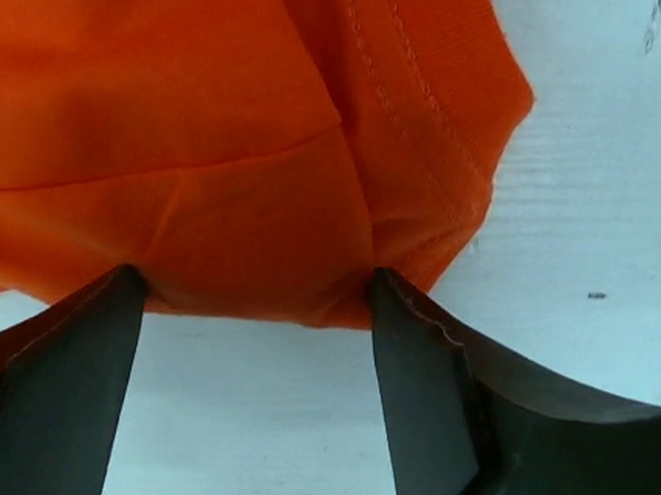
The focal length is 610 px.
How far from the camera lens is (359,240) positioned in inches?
5.70

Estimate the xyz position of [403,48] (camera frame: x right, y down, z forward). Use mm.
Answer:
(15, -42, 126)

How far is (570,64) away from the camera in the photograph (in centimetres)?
13.4

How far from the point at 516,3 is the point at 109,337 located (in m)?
0.11

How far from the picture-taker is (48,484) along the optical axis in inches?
3.60

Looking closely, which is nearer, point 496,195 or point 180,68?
point 180,68

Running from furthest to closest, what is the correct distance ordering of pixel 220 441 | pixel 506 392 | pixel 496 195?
1. pixel 220 441
2. pixel 496 195
3. pixel 506 392

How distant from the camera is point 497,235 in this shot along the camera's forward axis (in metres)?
0.15

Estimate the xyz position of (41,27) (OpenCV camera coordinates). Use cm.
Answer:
(-6.3, -4.8, 12.4)

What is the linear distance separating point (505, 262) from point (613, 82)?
0.159 ft

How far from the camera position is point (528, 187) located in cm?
14.7

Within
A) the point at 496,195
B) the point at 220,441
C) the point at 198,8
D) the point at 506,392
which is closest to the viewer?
the point at 506,392

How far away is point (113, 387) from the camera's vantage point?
0.409 feet

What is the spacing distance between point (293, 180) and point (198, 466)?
0.346ft

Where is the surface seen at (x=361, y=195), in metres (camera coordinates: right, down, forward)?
(0.007, -0.012, 0.140)

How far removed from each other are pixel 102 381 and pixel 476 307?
9.5 cm

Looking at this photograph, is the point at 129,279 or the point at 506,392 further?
the point at 129,279

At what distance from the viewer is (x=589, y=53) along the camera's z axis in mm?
133

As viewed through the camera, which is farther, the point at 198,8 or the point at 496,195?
the point at 496,195

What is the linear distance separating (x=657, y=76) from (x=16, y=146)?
5.60 inches

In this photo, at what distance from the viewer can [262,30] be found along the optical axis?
125 millimetres

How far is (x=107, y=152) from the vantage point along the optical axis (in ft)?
0.44

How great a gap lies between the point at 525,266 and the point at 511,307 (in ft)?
0.04
